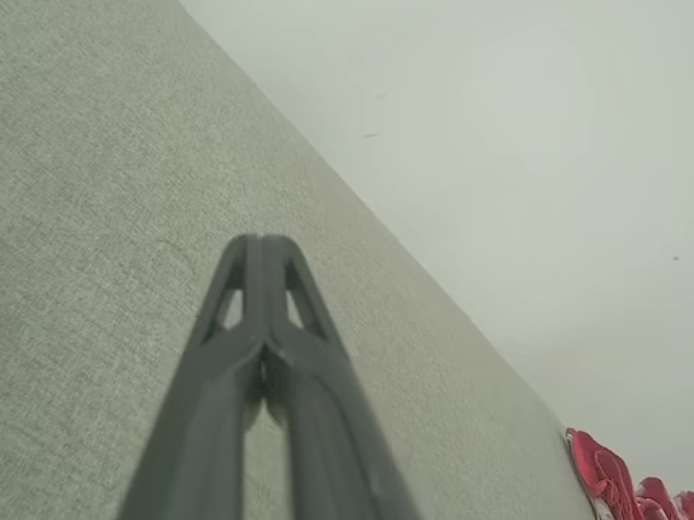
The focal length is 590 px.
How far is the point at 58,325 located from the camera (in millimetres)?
175

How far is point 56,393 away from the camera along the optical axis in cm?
16.6

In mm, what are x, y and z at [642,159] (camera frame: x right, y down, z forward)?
(324, -113, 710)

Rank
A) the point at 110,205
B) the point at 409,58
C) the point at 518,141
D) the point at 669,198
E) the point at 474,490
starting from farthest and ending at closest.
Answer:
1. the point at 669,198
2. the point at 518,141
3. the point at 409,58
4. the point at 474,490
5. the point at 110,205

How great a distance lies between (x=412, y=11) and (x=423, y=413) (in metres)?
0.391

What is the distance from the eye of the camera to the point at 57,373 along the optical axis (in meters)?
0.169

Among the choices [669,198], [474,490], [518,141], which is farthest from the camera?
[669,198]

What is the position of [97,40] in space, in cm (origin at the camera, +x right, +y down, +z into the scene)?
(-11.8, -10.5, 25.8)

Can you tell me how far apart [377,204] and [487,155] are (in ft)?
0.437

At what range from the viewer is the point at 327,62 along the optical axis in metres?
0.597

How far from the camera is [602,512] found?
0.610m

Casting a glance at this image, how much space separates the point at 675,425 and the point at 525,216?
1.671ft

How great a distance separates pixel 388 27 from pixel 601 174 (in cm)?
30.8

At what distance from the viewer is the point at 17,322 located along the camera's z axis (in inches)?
6.45

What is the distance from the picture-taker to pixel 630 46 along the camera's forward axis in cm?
62.1

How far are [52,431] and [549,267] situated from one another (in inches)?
28.46

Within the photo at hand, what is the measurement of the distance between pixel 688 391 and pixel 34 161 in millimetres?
1018

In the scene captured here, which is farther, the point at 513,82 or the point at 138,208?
the point at 513,82

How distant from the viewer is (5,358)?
6.19 inches

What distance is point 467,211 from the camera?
0.735m

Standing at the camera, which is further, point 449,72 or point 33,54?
point 449,72

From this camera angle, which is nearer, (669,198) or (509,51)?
(509,51)

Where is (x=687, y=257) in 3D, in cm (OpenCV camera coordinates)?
(41.4, -0.6, 81.0)
